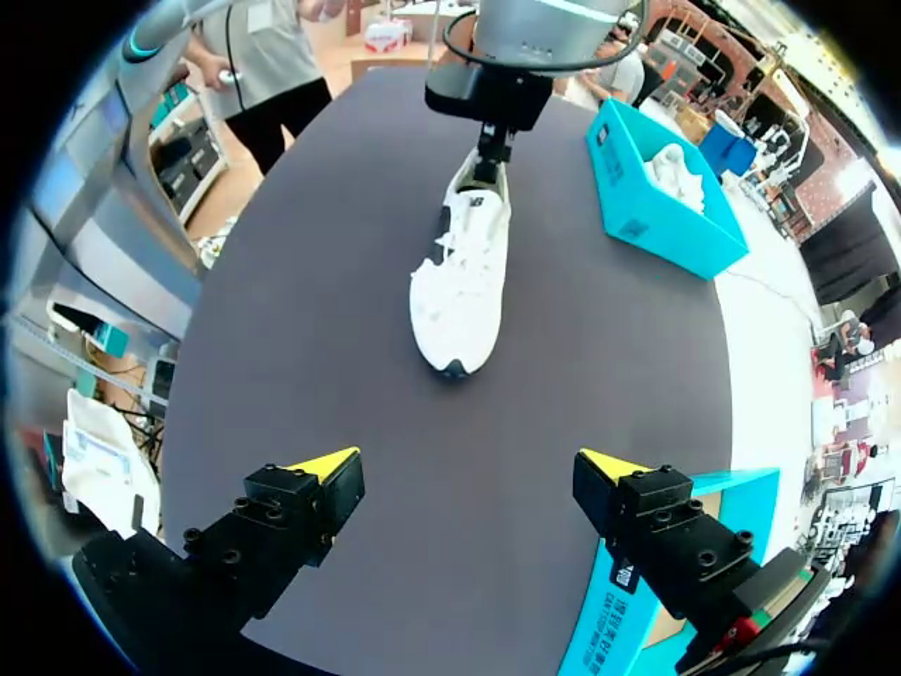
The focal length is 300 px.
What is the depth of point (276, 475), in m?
0.07
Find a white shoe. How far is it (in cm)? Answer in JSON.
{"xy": [458, 282], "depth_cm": 30.4}
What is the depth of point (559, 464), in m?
0.34
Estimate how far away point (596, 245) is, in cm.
45.1
